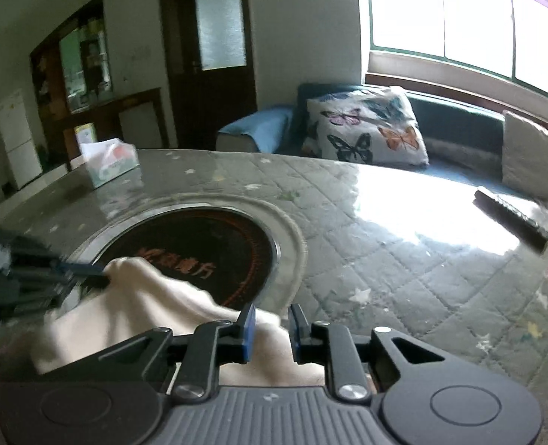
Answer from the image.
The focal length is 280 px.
the garment at (140, 310) vs pixel (437, 157) farther	pixel (437, 157)
tissue box (x, y)	(110, 163)
pixel (323, 9) observed depth	1449 millimetres
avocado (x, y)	avocado not visible
true distance pixel (343, 250) to pixel (417, 209)	159 millimetres
black remote in frame	yes
